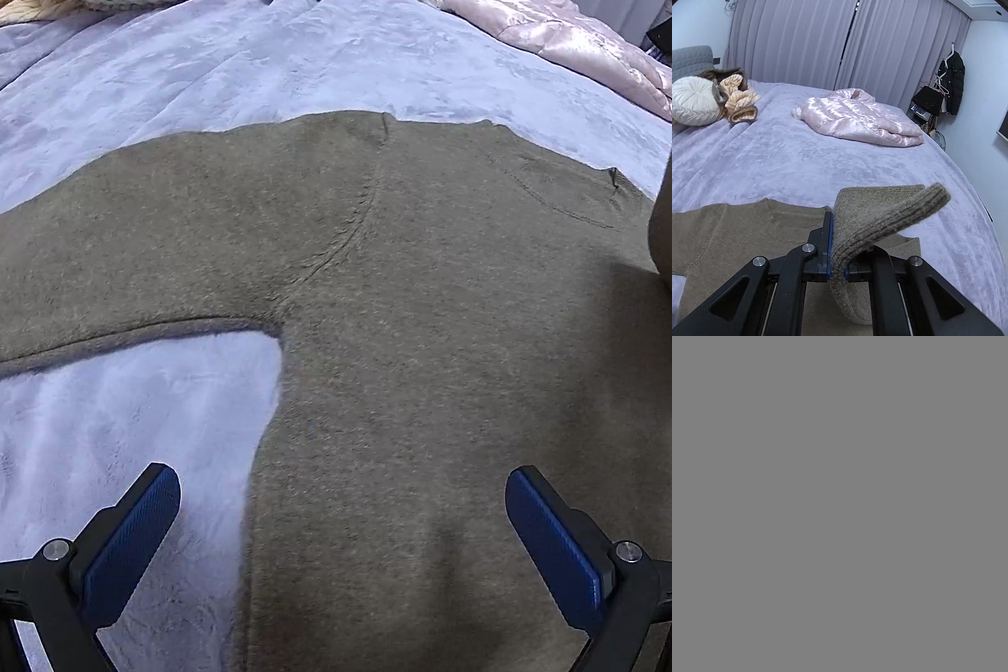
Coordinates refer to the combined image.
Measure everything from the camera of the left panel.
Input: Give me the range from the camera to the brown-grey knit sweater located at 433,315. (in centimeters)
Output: around 18.8 centimeters
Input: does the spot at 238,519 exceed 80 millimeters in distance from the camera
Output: yep
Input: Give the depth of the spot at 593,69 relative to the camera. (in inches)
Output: around 17.0 inches
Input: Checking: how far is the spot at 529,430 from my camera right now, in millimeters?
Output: around 162 millimeters
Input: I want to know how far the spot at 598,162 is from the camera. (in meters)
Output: around 0.297 meters
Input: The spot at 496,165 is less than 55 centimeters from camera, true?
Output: yep
